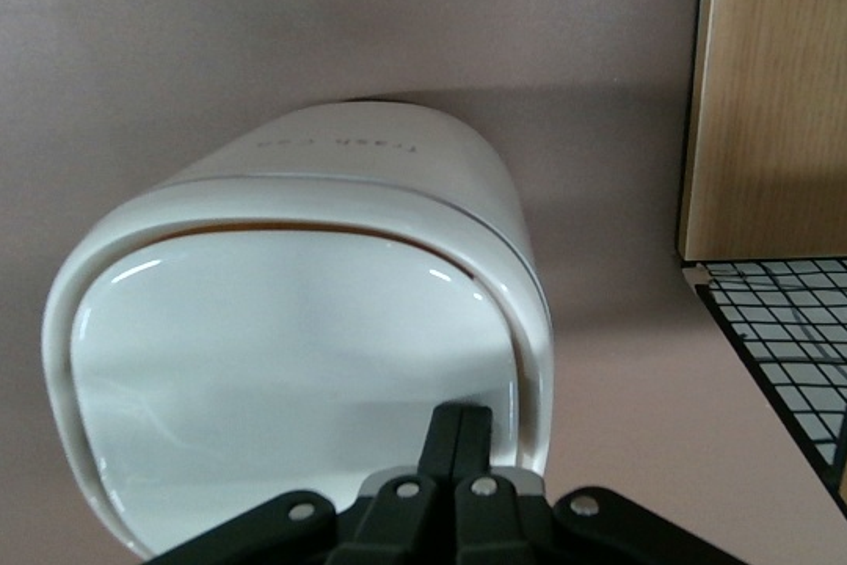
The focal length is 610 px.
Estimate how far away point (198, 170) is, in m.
0.162
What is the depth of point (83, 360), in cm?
14.8
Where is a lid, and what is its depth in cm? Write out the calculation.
Pixel: (253, 364)
Endpoints: (80, 414), (501, 317)
Size in pixels = sqrt((501 - 80)^2 + (414 - 317)^2) = 432 px
Real size ≈ 11.2 cm
Distance from the camera = focal length * real size / size in pixels = 610 * 11.2 / 432 = 15.8 cm
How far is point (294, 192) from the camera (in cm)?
14.0
